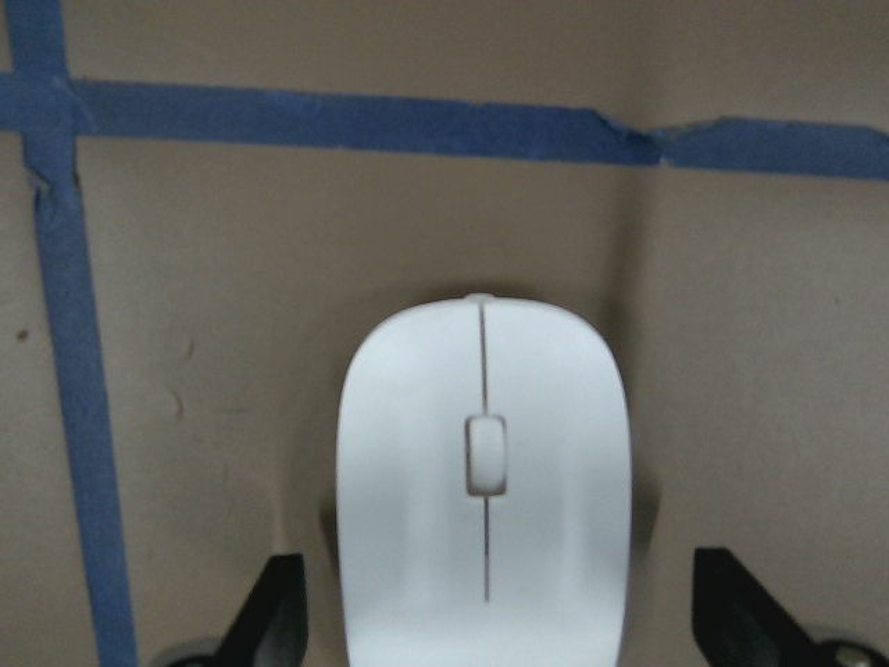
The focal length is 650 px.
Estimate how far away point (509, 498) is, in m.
0.12
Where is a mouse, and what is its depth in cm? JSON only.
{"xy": [482, 434], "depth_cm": 12.2}
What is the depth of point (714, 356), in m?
0.14
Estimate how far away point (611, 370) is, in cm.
12.4
